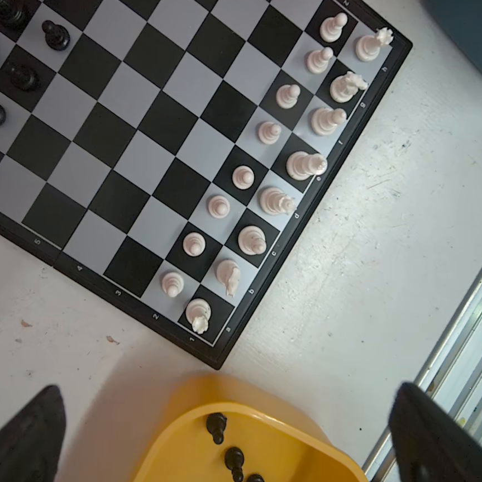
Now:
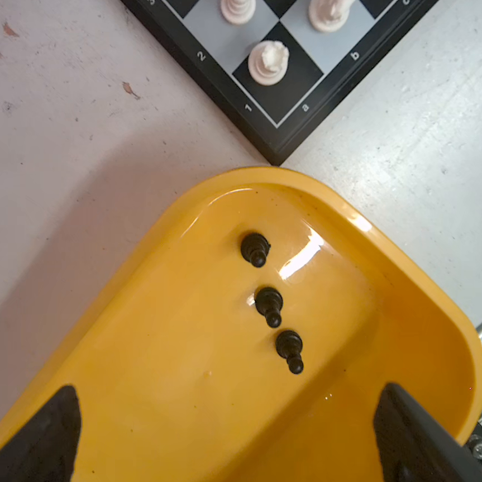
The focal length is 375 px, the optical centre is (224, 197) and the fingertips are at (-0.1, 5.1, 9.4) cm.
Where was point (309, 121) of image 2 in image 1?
[232, 336]
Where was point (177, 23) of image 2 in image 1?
[137, 301]
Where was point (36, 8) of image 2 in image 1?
[41, 306]
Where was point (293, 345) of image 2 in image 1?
out of view
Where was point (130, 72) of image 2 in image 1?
[110, 329]
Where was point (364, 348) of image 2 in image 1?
[310, 468]
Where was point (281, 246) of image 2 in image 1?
[234, 417]
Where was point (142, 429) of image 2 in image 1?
out of view
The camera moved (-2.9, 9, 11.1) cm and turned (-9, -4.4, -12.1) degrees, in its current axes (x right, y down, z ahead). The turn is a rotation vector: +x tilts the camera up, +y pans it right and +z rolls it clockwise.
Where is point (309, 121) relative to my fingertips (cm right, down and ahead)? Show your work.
Match in image 1: (232, 336)
Lens distortion: small, but non-square pixels can throw off triangulation
Depth ≈ 18.3 cm
Right of the camera ≈ 4.1 cm
Down from the camera ≈ -3.4 cm
From the fingertips = (right, down, depth) - fingertips = (4.1, -3.4, 18.3) - (-0.1, 5.1, 9.4) = (4.2, -8.5, 8.9) cm
Between the fingers? no
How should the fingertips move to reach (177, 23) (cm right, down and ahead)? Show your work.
Match in image 1: (137, 301)
Lens distortion: small, but non-square pixels can throw off triangulation
Depth ≈ 17.2 cm
Right of the camera ≈ -2.2 cm
Down from the camera ≈ -7.5 cm
From the fingertips = (right, down, depth) - fingertips = (-2.2, -7.5, 17.2) - (-0.1, 5.1, 9.4) = (-2.1, -12.6, 7.8) cm
Between the fingers? no
